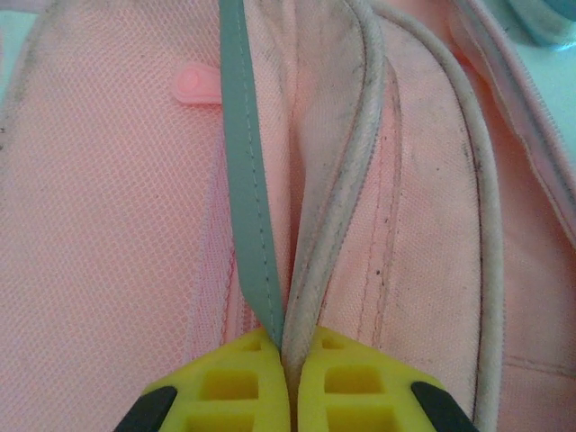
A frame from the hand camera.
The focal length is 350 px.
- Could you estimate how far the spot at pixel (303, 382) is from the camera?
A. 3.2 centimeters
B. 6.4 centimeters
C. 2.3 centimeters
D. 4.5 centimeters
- B. 6.4 centimeters
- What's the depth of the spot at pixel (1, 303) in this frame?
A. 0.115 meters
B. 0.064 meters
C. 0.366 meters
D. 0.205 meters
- A. 0.115 meters
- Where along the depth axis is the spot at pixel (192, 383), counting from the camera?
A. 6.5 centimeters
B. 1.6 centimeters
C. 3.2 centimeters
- A. 6.5 centimeters
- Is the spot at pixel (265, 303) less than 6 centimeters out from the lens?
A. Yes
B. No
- B. No
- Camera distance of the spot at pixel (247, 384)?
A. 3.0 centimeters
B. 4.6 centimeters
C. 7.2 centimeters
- C. 7.2 centimeters
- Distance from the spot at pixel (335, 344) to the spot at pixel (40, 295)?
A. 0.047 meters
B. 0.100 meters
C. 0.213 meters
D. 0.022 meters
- B. 0.100 meters
